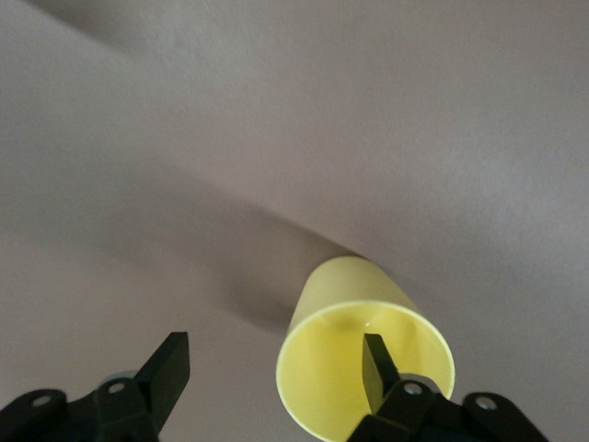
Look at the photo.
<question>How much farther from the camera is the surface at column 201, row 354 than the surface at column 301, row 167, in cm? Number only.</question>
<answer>4</answer>
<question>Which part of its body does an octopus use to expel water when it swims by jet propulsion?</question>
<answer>An octopus expels water through its siphon when it swims by jet propulsion.</answer>
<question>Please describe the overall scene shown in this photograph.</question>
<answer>A yellow cup stands on a plain, greyish surface, with its open rim facing the camera. Two black gripper fingers extend into view from the bottom edge, and one of them overlaps the cup. Soft shadows fall across the surface.</answer>
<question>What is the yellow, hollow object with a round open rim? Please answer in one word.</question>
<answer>Cup</answer>
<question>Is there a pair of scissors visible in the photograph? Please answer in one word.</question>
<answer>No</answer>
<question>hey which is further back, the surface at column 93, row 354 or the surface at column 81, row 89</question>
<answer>surface at column 93, row 354</answer>
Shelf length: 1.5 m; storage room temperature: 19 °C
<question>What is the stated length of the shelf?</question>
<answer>The stated length of the shelf is 1.5 m.</answer>
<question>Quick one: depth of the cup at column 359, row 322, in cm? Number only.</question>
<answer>23</answer>
